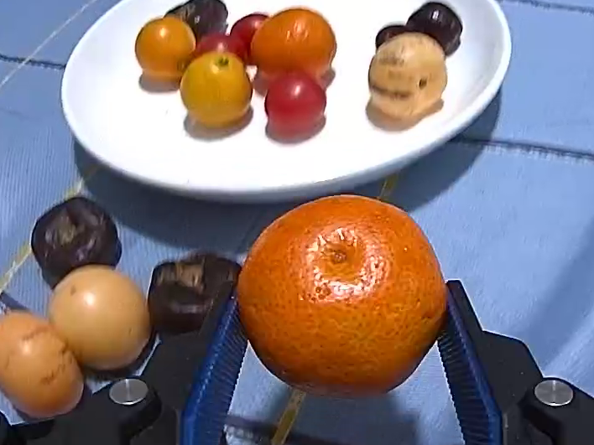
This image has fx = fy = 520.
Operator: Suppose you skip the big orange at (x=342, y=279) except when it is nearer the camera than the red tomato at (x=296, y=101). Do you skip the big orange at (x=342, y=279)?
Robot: no
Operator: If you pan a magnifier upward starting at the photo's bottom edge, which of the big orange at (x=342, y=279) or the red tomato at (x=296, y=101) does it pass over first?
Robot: the big orange
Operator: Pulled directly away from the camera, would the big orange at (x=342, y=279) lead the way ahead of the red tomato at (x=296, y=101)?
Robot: no
